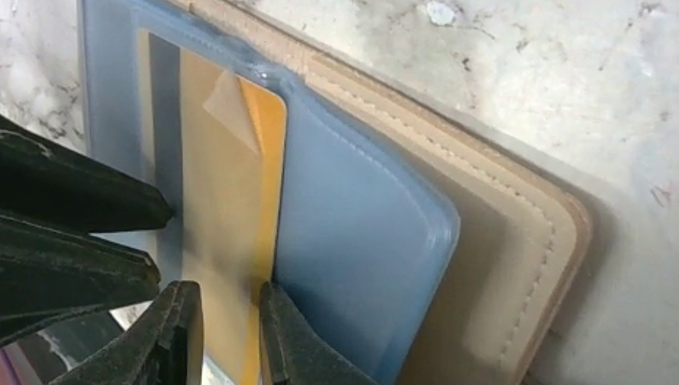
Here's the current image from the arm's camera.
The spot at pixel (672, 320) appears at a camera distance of 8.8 cm.
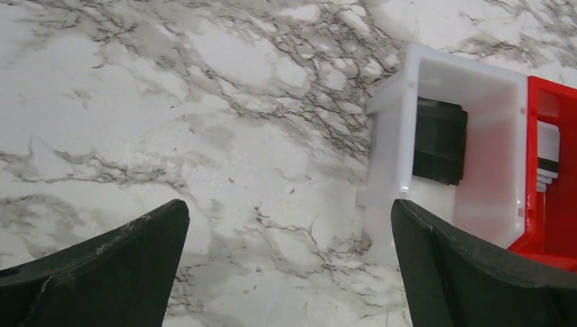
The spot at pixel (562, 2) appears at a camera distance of 42.8 cm.
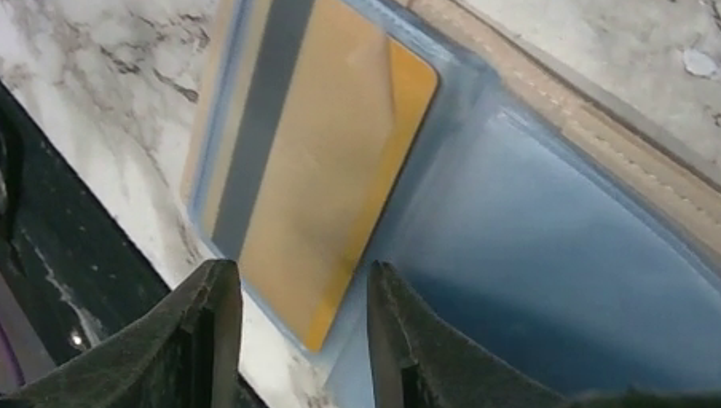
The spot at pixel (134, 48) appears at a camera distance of 23.5 cm.
